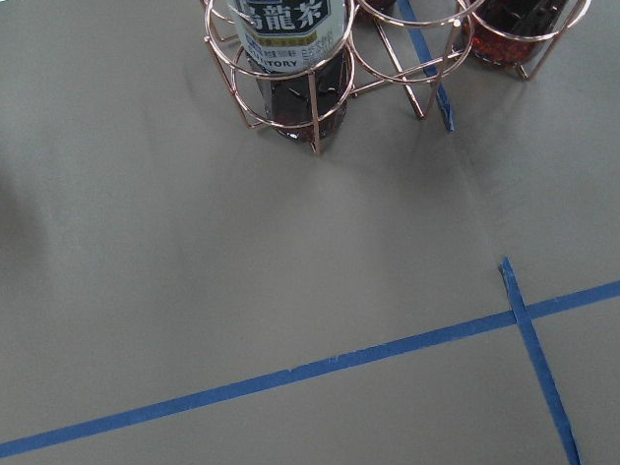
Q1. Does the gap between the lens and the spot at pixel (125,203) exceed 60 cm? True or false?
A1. false

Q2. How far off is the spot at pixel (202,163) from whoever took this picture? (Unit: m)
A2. 0.373 m from the camera.

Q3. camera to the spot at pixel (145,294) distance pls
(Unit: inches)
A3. Approximately 13.8 in.

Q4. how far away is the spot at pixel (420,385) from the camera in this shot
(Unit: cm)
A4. 31.5 cm from the camera.

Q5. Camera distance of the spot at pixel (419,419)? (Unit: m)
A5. About 0.309 m from the camera.

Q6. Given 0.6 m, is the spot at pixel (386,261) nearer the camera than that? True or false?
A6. true

